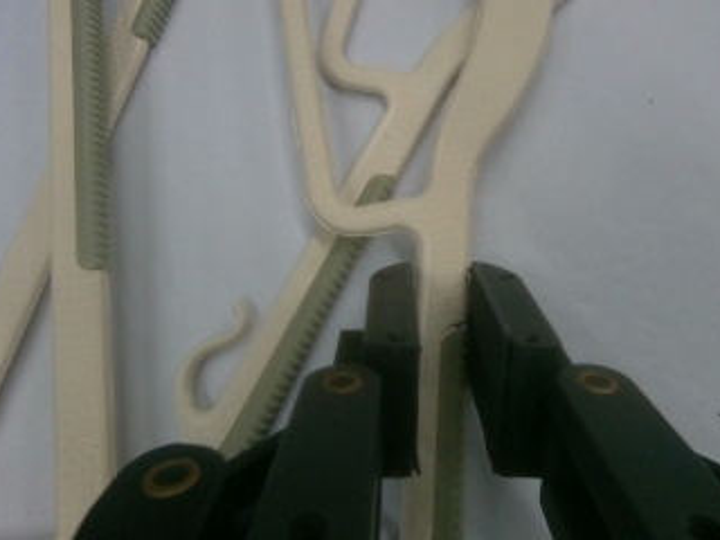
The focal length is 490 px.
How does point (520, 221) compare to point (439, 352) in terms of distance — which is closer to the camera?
point (439, 352)

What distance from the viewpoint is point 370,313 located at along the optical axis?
0.259 ft

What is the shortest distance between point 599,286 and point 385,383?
6.6cm

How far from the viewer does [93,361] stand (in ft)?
0.30

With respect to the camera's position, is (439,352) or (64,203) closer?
(439,352)

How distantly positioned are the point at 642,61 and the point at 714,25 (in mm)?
23

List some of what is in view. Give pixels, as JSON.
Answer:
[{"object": "top hanger", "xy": [460, 181]}]

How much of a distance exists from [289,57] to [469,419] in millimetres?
102

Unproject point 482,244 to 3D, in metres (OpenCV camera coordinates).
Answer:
(0.030, -0.006, 0.116)

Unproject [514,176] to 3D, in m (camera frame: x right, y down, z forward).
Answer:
(0.038, -0.023, 0.119)

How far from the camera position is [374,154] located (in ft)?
0.40

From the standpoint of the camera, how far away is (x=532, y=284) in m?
0.11

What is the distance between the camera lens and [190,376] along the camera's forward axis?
0.372 ft

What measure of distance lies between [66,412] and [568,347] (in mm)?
101

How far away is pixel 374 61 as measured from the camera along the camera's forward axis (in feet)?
0.43

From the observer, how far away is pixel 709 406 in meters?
0.10

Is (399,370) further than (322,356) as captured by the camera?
No

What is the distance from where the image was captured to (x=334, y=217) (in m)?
0.10
